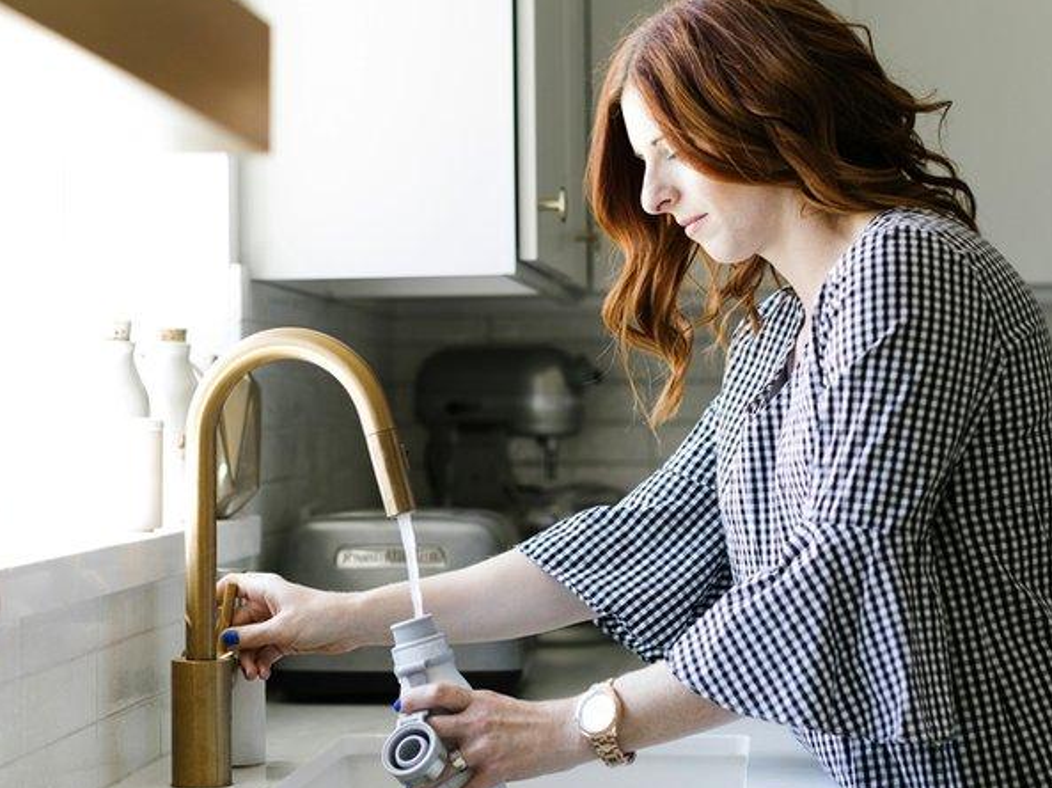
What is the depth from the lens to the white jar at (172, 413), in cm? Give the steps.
Edges: (157, 331), (182, 521)
Actual size parallel to the image plane ~ 18.8 cm
Size in the image = sqrt((182 - 157)**2 + (521 - 331)**2) = 192 px
Focal length ~ 1730 px
Distance = focal length * actual size / size in the image = 1730 * 18.8 / 192 = 169.4 cm
